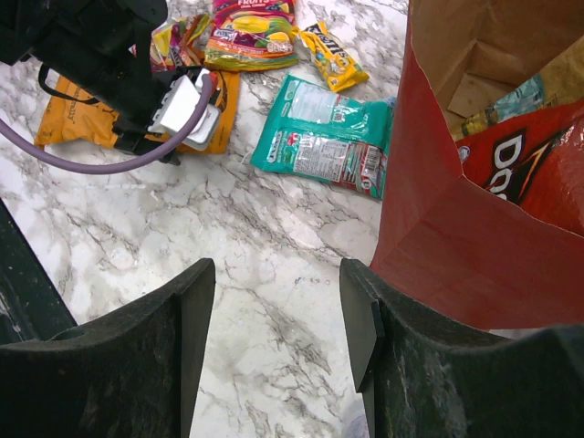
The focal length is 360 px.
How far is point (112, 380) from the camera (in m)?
0.062
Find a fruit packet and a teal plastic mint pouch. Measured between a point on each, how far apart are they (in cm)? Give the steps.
Fruit packet: pixel (254, 32), depth ~ 49.6 cm
Teal plastic mint pouch: pixel (321, 136), depth ~ 44.2 cm
Difference in the image plane ~ 18.2 cm
Depth difference = 49.6 - 44.2 = 5.4 cm
Straight-line distance = sqrt(difference in the image plane**2 + depth difference**2) = sqrt(18.2**2 + 5.4**2) = 19.0 cm
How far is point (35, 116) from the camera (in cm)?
55.1
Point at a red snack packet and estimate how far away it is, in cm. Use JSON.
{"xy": [526, 159], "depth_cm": 28.0}
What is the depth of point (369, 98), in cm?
48.7
